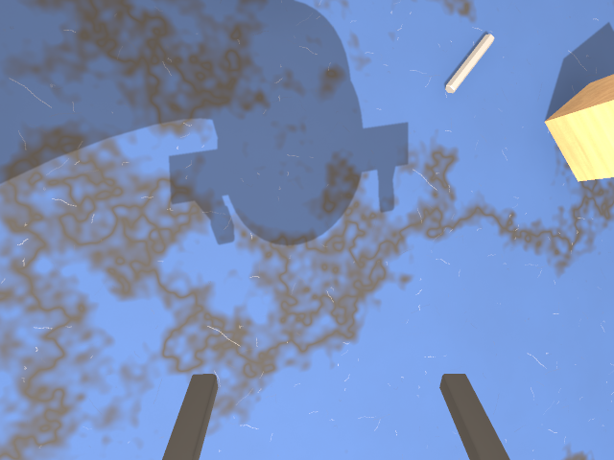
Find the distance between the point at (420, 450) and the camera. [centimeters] 24.7
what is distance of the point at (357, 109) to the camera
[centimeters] 23.2
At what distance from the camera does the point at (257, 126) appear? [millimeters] 216
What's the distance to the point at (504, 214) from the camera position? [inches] 10.3
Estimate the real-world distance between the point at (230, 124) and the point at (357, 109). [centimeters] 8.3
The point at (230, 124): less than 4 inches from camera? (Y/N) N
